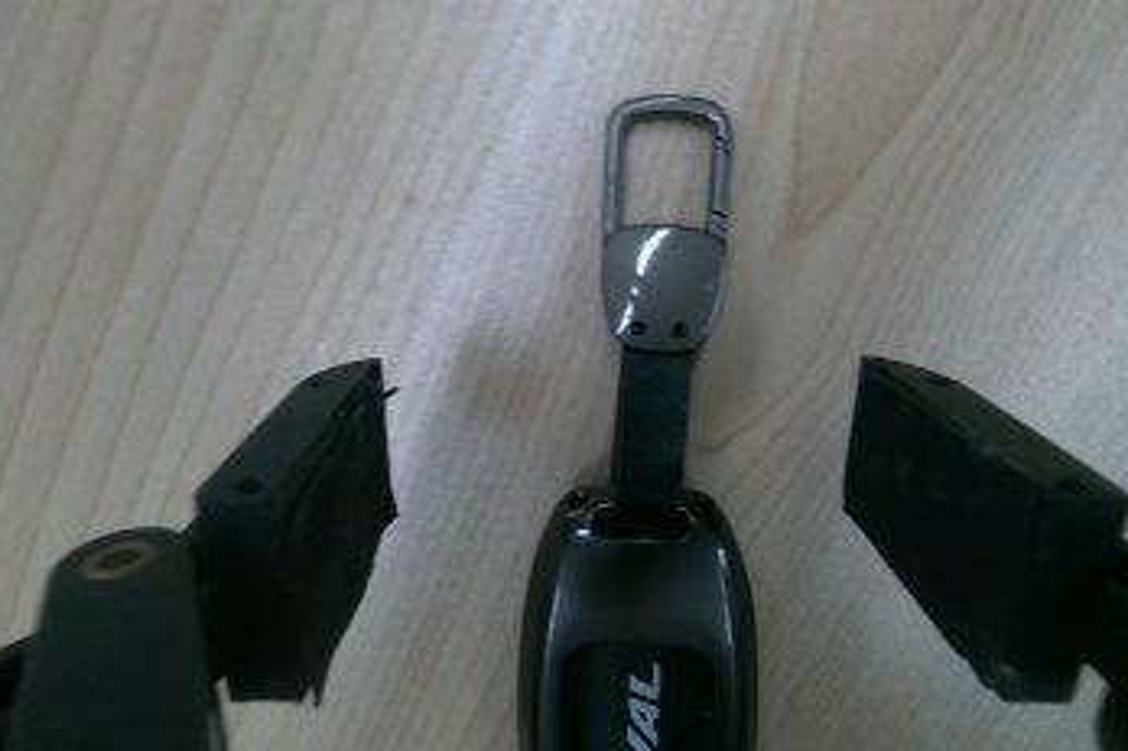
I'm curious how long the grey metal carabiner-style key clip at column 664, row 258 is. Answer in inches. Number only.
1.7
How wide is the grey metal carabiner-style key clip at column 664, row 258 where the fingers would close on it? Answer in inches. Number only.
0.8
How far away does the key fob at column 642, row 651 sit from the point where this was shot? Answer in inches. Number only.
4.5
